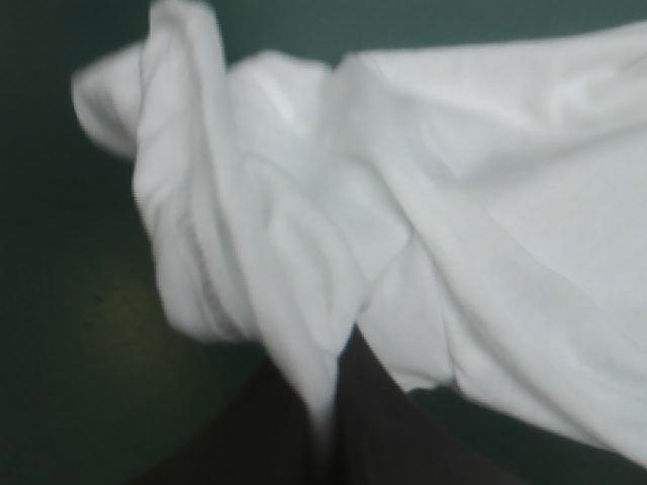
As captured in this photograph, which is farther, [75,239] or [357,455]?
[75,239]

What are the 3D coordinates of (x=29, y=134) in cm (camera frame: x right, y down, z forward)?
(-13.2, -3.8, 23.0)

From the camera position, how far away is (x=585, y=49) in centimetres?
21.1

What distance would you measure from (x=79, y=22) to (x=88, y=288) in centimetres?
12.2

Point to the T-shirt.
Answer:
(455,202)

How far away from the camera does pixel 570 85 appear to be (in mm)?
209

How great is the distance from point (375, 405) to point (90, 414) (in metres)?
0.225

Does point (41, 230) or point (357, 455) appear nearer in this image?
point (357, 455)

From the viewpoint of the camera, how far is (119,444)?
255mm

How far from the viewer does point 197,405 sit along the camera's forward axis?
0.252 m

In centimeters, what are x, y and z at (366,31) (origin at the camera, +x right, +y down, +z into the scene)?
(2.1, -8.2, 22.2)

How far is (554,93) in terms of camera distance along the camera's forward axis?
208 millimetres

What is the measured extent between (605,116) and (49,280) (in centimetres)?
25.8

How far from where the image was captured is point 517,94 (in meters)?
0.209

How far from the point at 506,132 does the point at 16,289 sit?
0.771 ft

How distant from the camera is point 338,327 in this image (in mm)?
106

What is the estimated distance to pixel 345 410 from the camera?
0.078m

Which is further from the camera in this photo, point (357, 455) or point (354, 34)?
point (354, 34)
